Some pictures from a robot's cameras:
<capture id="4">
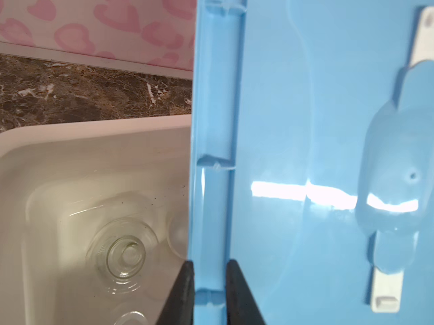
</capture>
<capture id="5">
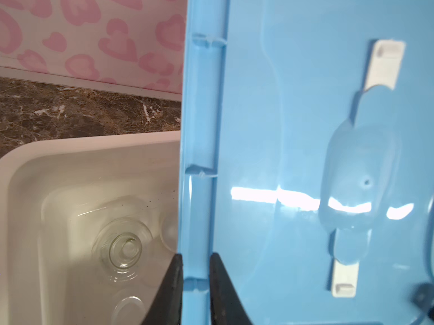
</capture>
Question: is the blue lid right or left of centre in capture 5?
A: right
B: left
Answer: A

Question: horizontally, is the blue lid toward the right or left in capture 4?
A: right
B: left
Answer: A

